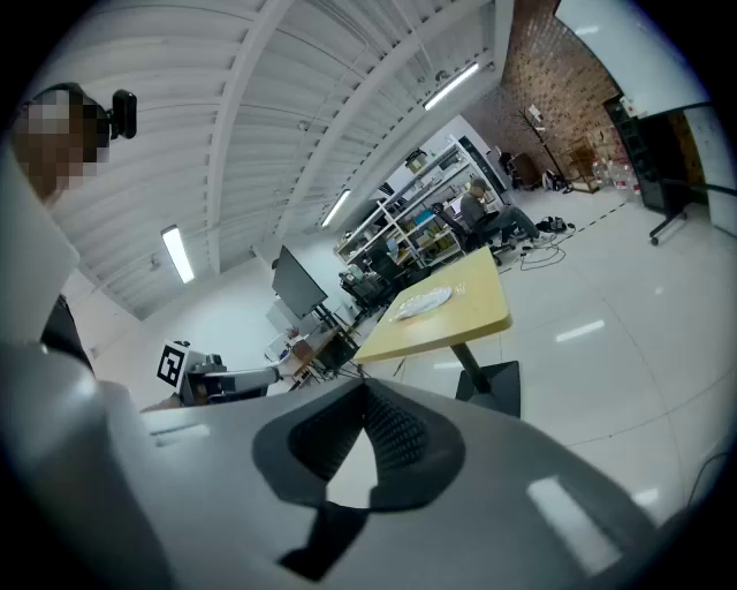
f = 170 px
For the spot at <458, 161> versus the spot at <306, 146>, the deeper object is the spot at <458, 161>.
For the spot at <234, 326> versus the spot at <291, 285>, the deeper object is the spot at <234, 326>.
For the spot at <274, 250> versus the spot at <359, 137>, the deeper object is the spot at <274, 250>.
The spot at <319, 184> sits 10.4 ft from the camera.
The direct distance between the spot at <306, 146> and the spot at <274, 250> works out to 7.5 ft.
